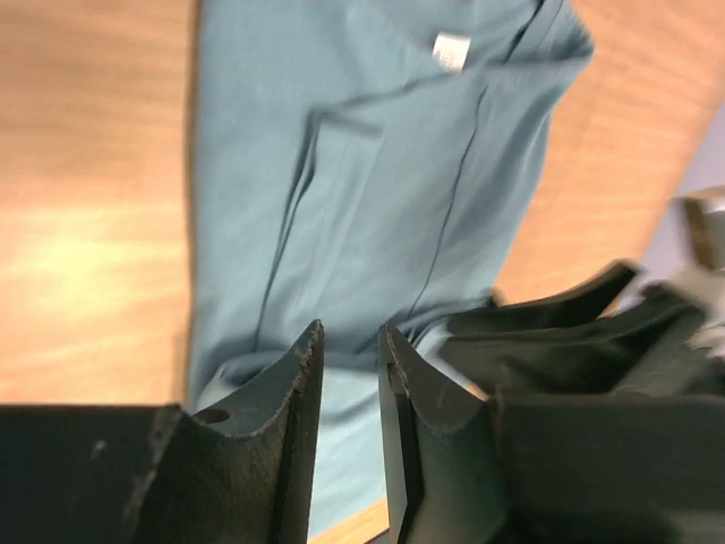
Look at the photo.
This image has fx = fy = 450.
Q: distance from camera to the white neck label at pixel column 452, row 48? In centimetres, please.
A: 24.6 cm
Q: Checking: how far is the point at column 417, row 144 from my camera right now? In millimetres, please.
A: 262 mm
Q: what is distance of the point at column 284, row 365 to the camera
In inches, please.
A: 4.0 in
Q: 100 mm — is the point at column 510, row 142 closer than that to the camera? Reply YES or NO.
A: NO
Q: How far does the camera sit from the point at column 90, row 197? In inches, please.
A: 7.1 in
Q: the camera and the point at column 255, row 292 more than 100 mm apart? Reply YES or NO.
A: YES
